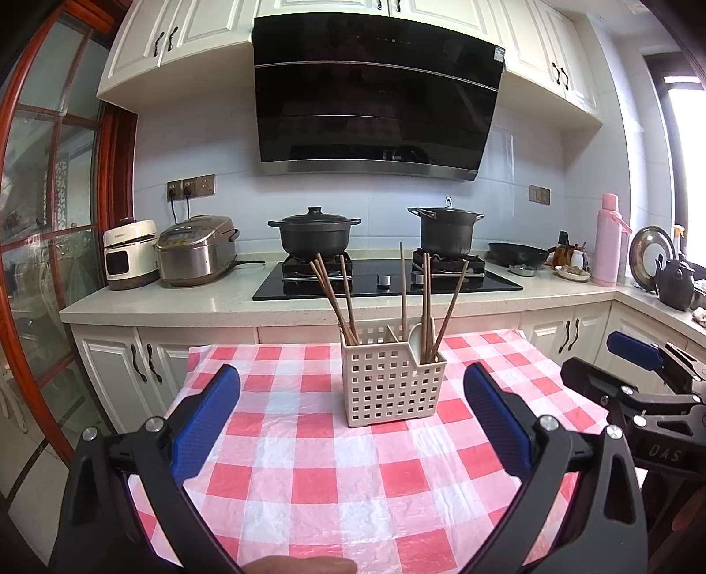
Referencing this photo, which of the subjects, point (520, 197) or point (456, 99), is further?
point (520, 197)

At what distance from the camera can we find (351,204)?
44.45 inches

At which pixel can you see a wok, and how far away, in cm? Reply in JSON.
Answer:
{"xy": [519, 254], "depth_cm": 101.8}

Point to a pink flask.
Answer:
(609, 241)

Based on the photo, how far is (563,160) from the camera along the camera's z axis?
1.14m

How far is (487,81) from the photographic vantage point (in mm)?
708

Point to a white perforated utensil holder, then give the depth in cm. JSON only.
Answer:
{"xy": [393, 389], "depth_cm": 36.5}

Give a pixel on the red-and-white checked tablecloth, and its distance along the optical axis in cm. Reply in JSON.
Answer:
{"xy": [309, 477], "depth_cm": 28.9}

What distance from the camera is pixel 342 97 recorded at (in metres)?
0.78

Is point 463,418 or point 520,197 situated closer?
point 463,418

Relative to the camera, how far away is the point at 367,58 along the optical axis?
0.67 meters

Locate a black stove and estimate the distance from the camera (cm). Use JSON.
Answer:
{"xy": [388, 278], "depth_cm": 72.7}

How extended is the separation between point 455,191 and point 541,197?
1.911 feet

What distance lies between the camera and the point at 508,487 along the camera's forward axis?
24.0cm

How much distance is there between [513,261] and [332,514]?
1129 mm

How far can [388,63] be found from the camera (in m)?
0.69

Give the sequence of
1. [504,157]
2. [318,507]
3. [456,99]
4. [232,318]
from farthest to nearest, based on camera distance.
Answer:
[504,157]
[456,99]
[232,318]
[318,507]

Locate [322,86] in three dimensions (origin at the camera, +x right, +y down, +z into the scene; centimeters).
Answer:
(-10.0, -69.8, 73.9)

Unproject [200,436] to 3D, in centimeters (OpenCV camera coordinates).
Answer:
(-5.3, 5.1, 7.5)

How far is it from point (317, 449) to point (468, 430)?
0.23 m

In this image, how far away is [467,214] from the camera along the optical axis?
818 millimetres

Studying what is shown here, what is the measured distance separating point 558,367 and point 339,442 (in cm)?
51.3

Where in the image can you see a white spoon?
(415, 340)
